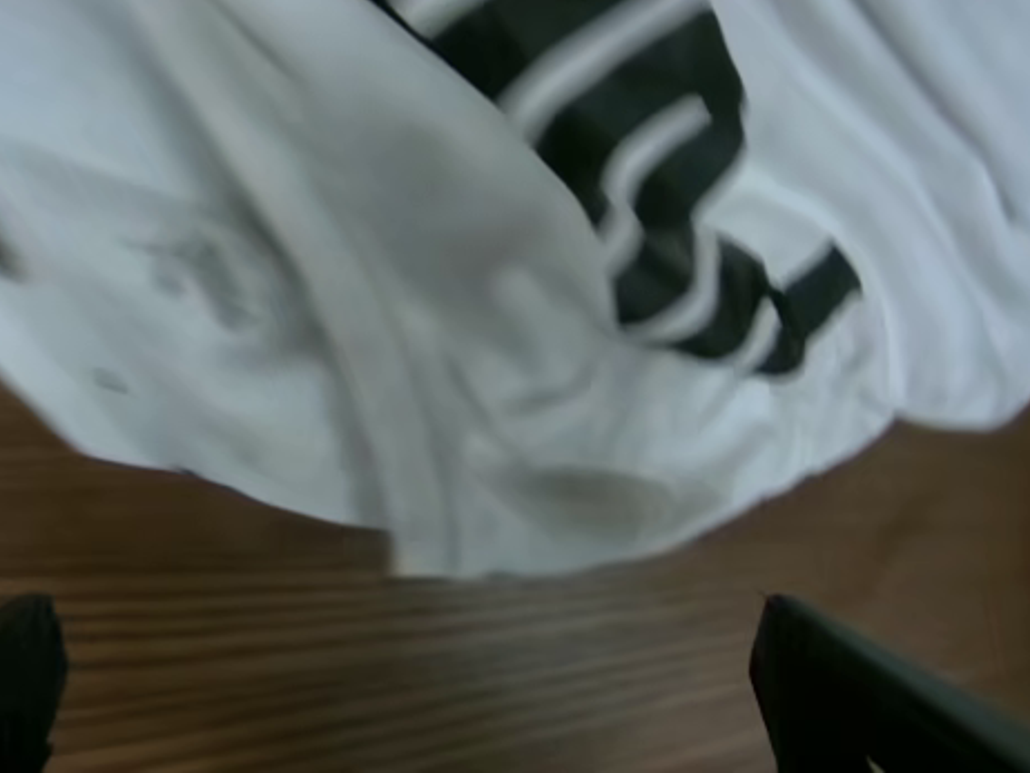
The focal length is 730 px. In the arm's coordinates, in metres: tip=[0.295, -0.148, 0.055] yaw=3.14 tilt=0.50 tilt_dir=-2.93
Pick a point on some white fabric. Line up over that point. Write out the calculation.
White fabric: at (302, 319)
Going straight down, the gripper lands at: (253, 431)
Error right in the picture ≈ 0.012 m
Error up in the picture ≈ 0.023 m
Picture right, in the arm's axes = (cos(yaw), sin(yaw)) = (cos(3.14), sin(3.14)) = (-1.000, 0.002)
Picture up, in the arm's axes = (-sin(yaw), cos(yaw)) = (-0.002, -1.000)
Move = error right × picture right + error up × picture up = 0.012 × (-1.000, 0.002) + 0.023 × (-0.002, -1.000) = (-0.012, -0.023) m
Target = tip + move = (0.295, -0.148) + (-0.012, -0.023) = (0.283, -0.171) m
Length of the move = √((-0.012)² + (-0.023)²) = 0.026 m
Lined up before the move (within 0.02 m)? 0.026 ≥ 0.02, so no
